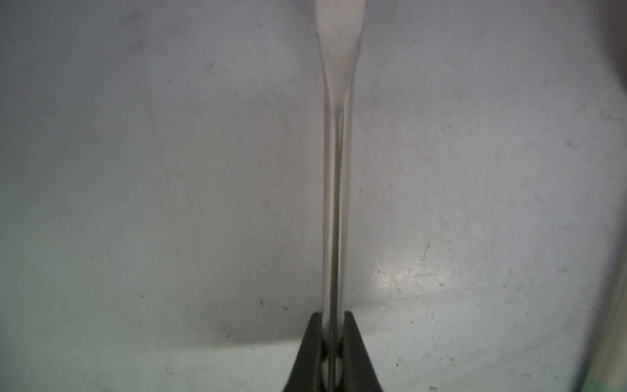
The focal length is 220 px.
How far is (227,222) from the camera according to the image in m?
0.084

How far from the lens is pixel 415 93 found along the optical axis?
79 millimetres

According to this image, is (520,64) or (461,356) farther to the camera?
(461,356)

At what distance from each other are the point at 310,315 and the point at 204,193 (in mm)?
64

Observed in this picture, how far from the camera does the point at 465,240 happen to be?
0.306 ft

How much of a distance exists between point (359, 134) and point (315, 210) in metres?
0.031

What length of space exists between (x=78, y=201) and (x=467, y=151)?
0.473ft

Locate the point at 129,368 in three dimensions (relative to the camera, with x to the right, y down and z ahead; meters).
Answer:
(-0.084, 0.070, 0.095)

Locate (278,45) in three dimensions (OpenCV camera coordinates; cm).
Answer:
(-1.5, -4.7, 7.2)

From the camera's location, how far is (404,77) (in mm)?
78

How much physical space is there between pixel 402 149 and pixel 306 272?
0.060 metres

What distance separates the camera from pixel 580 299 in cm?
10.4

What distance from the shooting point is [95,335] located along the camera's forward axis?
0.090m

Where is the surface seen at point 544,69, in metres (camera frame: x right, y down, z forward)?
(0.080, -0.044, 0.080)

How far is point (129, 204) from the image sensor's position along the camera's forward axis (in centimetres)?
8.0

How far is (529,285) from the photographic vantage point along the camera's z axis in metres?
0.100

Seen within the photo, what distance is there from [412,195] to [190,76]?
3.48 inches

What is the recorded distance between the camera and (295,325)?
0.096m

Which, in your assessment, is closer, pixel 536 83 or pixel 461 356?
pixel 536 83

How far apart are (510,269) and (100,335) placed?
0.177 meters
